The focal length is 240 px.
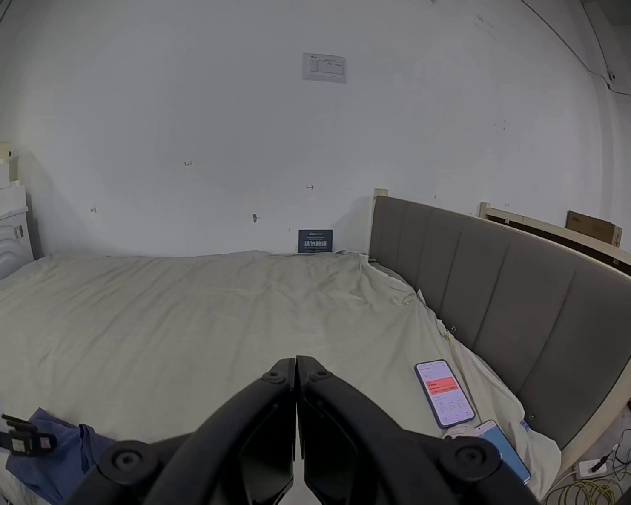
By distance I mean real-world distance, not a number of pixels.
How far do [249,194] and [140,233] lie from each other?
642 mm

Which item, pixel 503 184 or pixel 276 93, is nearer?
pixel 276 93

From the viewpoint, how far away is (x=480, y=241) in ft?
1.54

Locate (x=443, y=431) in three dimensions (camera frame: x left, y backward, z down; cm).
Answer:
(-22.5, -30.3, 30.3)

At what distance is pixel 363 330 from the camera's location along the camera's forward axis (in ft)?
1.91

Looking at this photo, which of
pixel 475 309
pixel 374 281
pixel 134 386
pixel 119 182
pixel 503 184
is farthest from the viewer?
pixel 503 184

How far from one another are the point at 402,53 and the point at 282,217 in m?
1.17

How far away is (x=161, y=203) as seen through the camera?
1051 millimetres

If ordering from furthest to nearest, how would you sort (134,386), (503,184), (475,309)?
(503,184), (475,309), (134,386)

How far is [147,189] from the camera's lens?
101.7 cm

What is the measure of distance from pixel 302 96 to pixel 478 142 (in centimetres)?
112.7

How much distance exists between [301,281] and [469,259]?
552mm

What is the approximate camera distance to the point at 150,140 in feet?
3.11

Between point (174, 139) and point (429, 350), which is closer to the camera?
point (429, 350)

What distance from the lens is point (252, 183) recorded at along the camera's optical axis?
1.11m

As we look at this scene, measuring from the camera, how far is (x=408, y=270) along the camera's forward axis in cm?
79.2

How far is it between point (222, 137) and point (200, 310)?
82.9 cm

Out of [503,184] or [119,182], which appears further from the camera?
[503,184]

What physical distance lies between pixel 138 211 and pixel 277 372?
4.416 feet

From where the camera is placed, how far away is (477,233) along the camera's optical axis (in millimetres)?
479

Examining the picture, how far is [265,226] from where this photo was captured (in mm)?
1182

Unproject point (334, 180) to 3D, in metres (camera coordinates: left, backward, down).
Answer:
(-0.099, -1.173, -0.361)

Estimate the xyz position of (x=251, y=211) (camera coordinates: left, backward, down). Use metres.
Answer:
(0.312, -1.150, -0.204)
